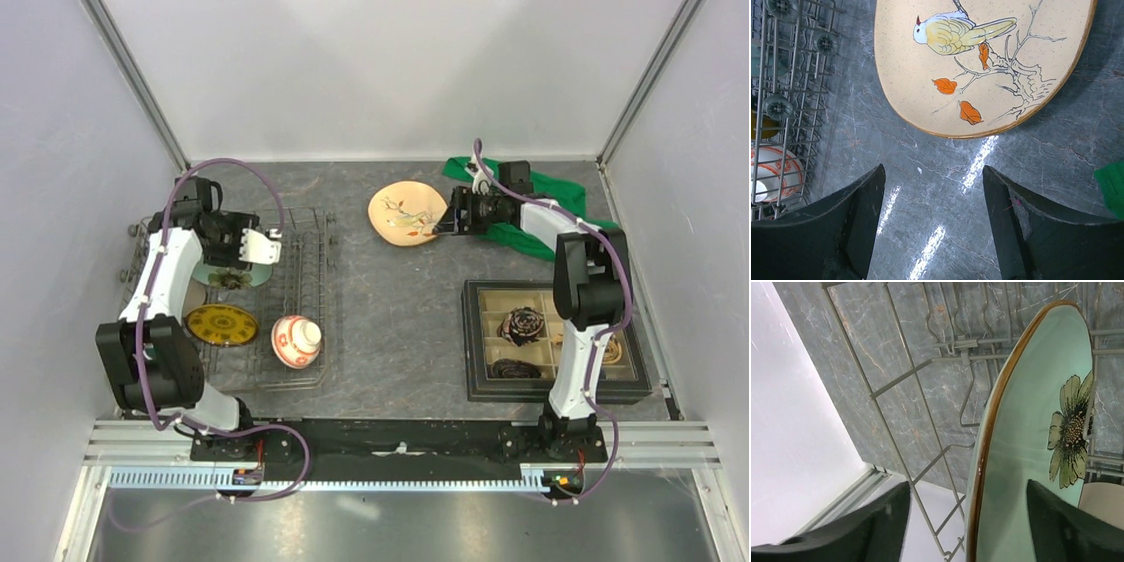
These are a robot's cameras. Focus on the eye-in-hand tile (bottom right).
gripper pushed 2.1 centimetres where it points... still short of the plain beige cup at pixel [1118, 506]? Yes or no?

Yes.

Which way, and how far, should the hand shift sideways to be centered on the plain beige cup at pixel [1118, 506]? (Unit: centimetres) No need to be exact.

Roughly 13 centimetres to the right.

